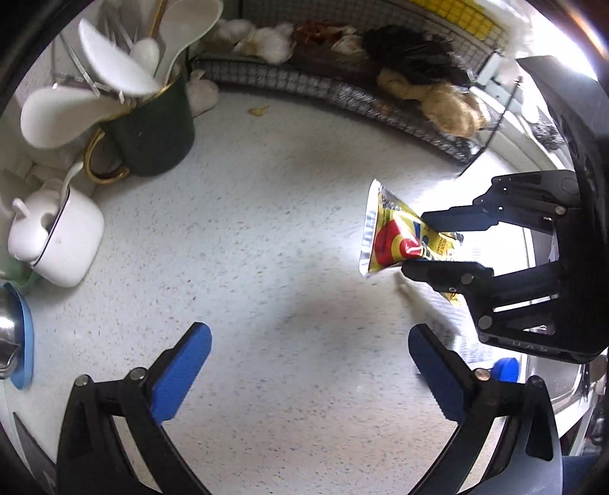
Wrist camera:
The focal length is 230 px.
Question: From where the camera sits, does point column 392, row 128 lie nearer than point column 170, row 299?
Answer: No.

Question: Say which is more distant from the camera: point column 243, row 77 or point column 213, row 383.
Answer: Point column 243, row 77.

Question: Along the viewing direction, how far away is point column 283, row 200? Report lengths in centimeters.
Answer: 19.6 centimetres.

